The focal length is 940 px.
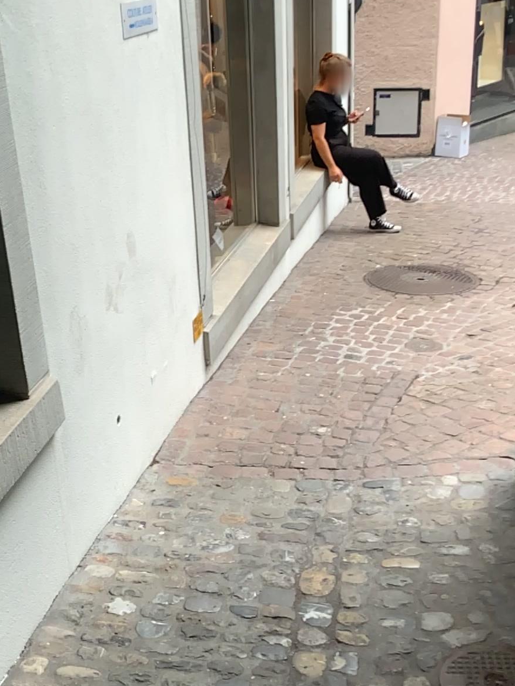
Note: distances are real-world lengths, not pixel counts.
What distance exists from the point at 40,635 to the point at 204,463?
1.17m

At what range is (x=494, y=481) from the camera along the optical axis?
10.9 feet

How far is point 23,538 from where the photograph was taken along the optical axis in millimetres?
2485

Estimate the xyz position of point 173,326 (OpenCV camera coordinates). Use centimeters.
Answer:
(-35, -7, 389)

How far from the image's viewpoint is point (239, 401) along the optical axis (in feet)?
13.6

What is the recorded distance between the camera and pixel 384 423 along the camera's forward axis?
3.88m

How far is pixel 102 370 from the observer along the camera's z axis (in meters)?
3.04

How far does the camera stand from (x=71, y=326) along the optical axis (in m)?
2.77

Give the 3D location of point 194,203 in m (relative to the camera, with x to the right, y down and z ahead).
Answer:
(-0.27, -0.61, 4.12)

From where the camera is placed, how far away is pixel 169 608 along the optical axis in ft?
8.80

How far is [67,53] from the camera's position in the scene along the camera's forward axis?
105 inches

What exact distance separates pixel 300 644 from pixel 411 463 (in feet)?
3.78

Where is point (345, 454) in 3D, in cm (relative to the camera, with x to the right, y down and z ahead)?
(34, 43, 364)

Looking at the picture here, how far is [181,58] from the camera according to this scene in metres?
3.85

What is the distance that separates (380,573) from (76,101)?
1678 mm
